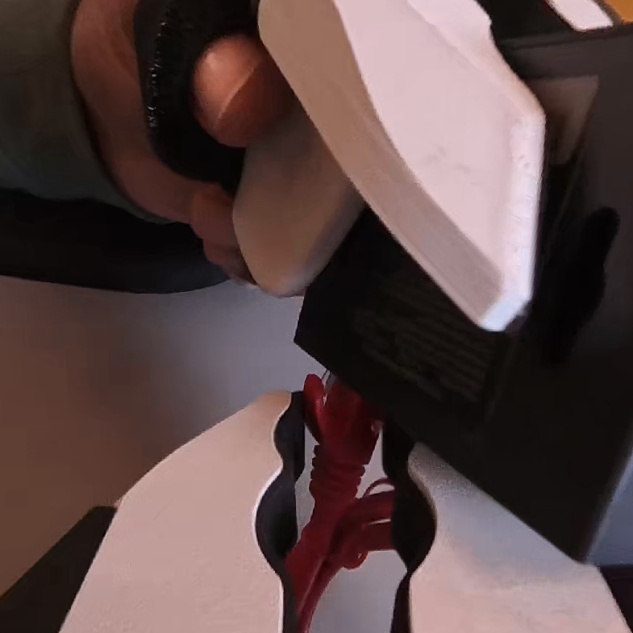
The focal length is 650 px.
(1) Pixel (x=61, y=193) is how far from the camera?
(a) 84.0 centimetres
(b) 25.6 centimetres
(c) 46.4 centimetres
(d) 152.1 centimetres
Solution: (b)
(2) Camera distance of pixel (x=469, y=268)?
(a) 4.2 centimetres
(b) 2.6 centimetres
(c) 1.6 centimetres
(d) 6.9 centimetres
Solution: (d)
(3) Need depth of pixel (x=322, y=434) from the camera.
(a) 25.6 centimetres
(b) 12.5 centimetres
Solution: (b)
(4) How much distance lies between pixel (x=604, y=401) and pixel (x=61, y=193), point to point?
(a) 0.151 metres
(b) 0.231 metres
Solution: (b)
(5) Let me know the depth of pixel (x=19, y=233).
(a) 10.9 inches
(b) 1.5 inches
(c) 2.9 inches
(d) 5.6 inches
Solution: (a)
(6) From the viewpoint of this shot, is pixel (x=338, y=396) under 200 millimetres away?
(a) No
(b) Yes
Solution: (b)
